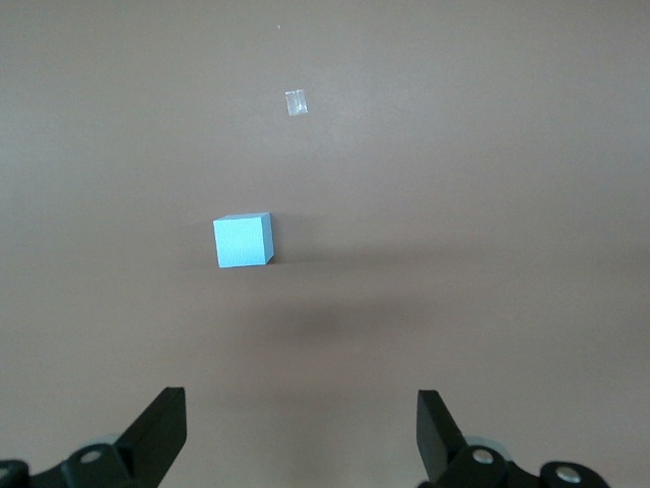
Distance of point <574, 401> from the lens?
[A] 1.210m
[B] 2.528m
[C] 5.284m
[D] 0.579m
D
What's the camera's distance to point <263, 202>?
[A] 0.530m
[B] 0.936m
A
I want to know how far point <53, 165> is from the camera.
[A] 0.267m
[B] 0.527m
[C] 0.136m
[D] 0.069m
B
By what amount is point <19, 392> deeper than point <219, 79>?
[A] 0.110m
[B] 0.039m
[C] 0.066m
A
